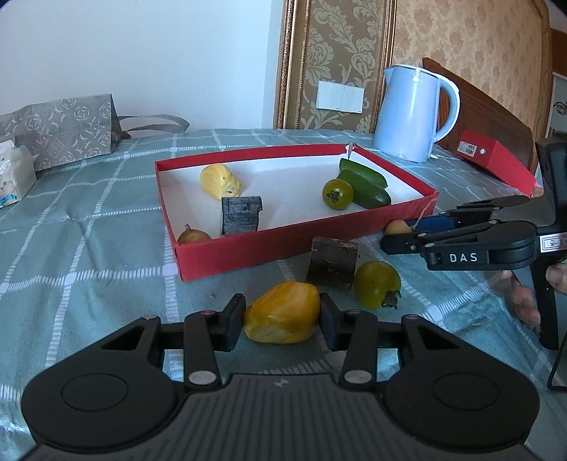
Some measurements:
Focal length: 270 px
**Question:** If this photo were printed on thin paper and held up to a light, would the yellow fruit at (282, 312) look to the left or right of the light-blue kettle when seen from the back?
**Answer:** right

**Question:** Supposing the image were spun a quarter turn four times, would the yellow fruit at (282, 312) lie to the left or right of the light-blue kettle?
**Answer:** left

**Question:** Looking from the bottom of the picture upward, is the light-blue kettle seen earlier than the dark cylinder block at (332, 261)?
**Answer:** no

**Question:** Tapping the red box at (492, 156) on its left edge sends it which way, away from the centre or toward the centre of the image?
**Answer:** away from the centre

